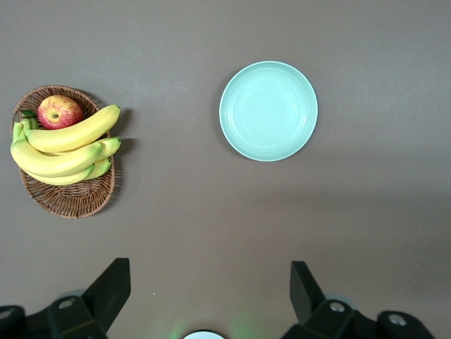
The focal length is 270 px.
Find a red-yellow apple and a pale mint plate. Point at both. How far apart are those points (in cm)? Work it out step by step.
Red-yellow apple: pixel (60, 110), depth ~ 51.1 cm
Pale mint plate: pixel (268, 110), depth ~ 56.9 cm
Difference across the image ~ 40.0 cm
Depth difference = 56.9 - 51.1 = 5.8 cm
Distance = sqrt(difference across the image**2 + depth difference**2) = sqrt(40.0**2 + 5.8**2) = 40.4 cm
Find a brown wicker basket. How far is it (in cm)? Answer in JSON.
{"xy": [67, 198], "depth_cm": 60.7}
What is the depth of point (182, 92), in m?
0.57
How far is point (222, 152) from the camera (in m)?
0.59
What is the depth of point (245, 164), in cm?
59.8
